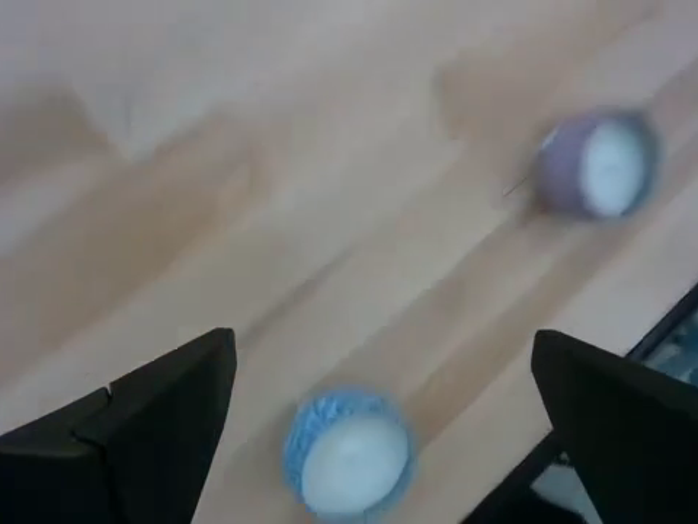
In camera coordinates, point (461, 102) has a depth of 9.6 inches.
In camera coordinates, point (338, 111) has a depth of 8.7 inches.
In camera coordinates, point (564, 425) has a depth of 3.7 inches.
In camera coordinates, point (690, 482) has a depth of 2.6 inches.
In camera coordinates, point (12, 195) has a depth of 7.0 inches.
